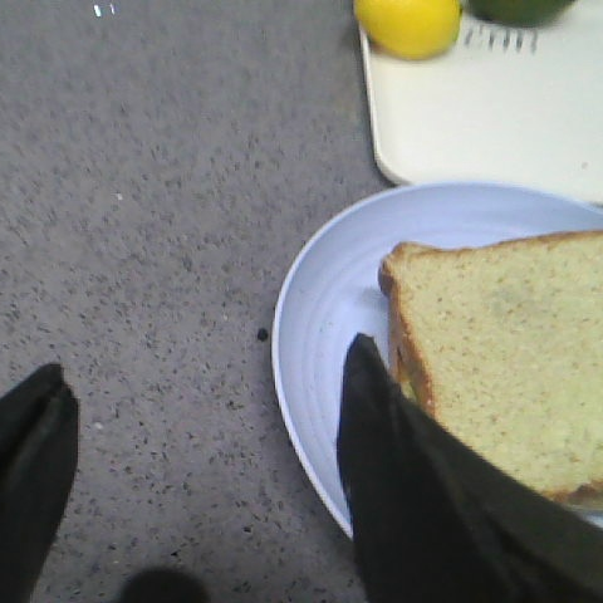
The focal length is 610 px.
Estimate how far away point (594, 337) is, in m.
0.241
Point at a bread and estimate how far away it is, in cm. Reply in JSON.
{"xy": [506, 329], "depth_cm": 25.5}
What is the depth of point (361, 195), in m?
0.357
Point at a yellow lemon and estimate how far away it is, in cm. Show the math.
Pixel: (412, 28)
Edges: (364, 29), (457, 29)
Span in the image = 457 - 364 = 93 px
Real span ≈ 6.2 cm
Depth = focal length × real span / span in the image = 610 × 6.2 / 93 = 40.7 cm
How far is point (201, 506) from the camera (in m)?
0.241
